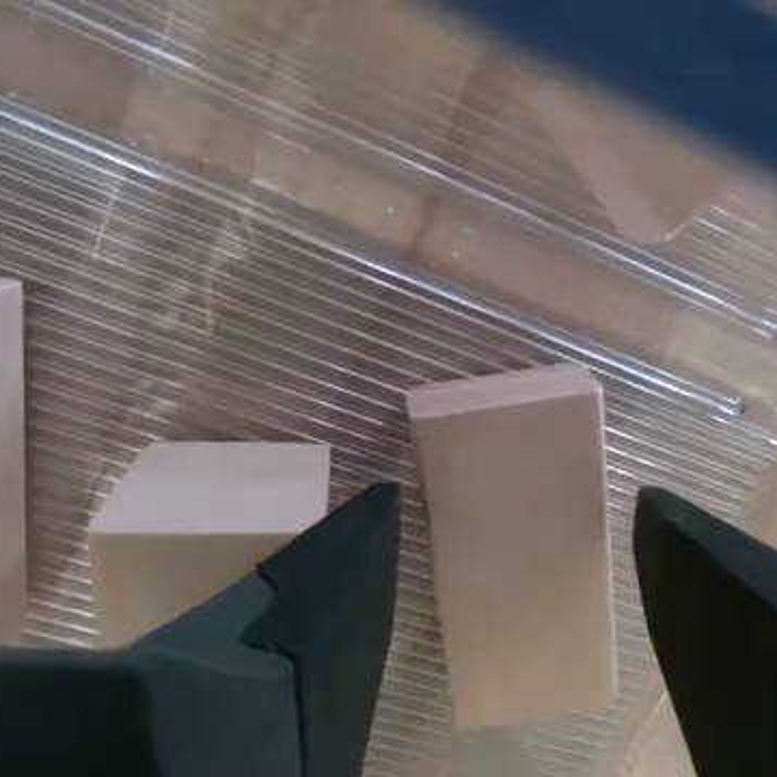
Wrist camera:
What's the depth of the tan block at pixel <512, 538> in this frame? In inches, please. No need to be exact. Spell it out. four inches
